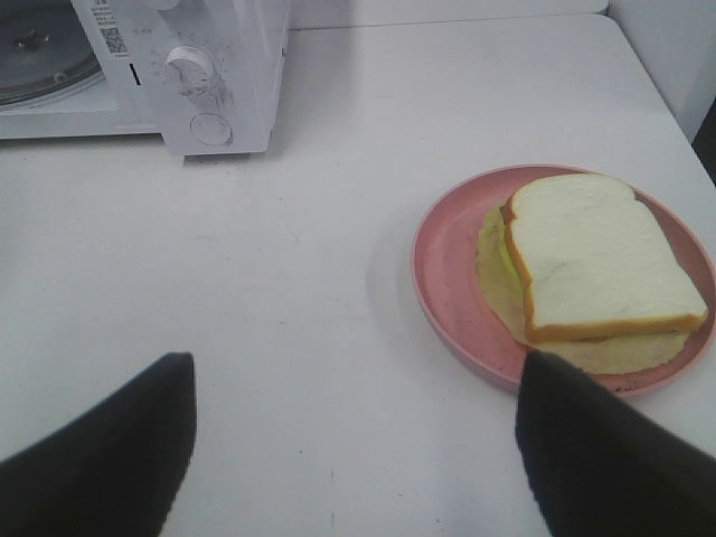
Operator: Identify the round button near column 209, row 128 and give its position relative to the camera as x, y, z in m, using the axes x right, y up, z forward.
Robot: (-0.131, 0.106, 0.497)
